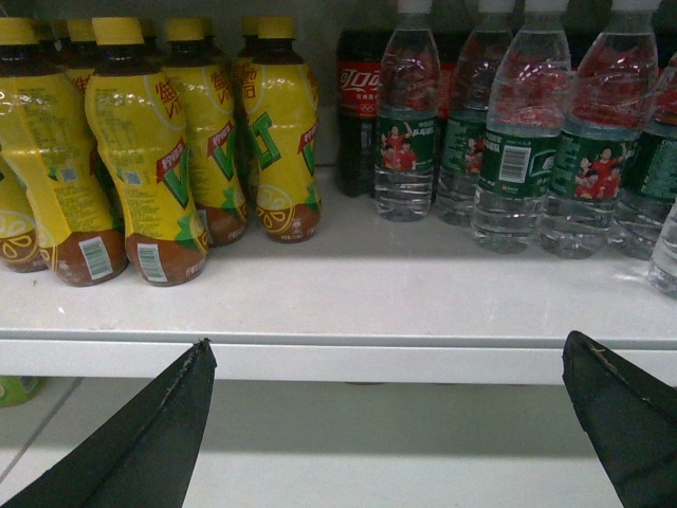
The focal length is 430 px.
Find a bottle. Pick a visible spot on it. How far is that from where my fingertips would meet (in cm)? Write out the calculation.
Where the fingertips would meet: at (384, 360), depth ≈ 10.0 cm
Bottle: at (530, 89), depth ≈ 34.7 cm
Forward = object depth - fingertip depth = 34.7 - 10.0 = 24.7 cm
Right of the fingertips ≈ 14.2 cm
Down from the fingertips ≈ -16.7 cm
Straight-line distance = √(forward² + right² + down²) = √(24.7² + 14.2² + (-16.7)²) = 33.0 cm
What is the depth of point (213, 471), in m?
0.498
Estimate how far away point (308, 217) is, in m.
0.425
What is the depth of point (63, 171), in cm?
32.0
